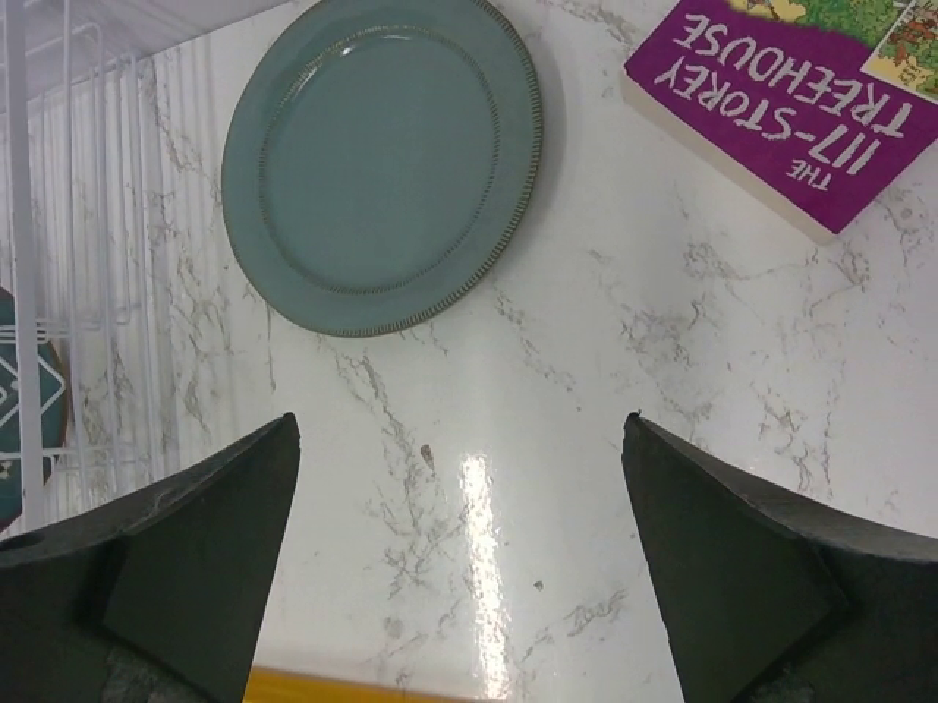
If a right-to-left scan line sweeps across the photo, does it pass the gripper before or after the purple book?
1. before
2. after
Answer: 2
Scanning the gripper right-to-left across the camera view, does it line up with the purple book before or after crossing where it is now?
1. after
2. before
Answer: 2
